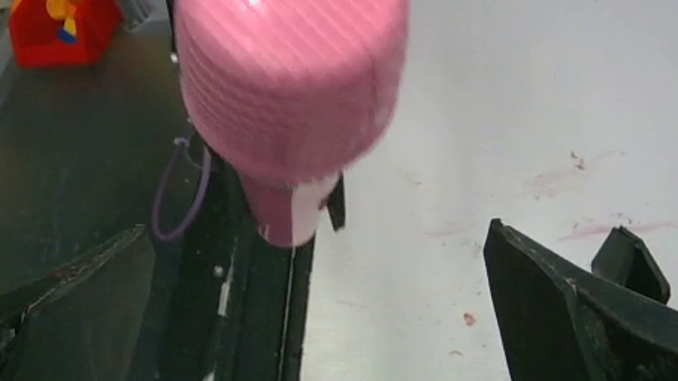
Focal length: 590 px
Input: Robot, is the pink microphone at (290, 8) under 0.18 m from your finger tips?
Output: yes
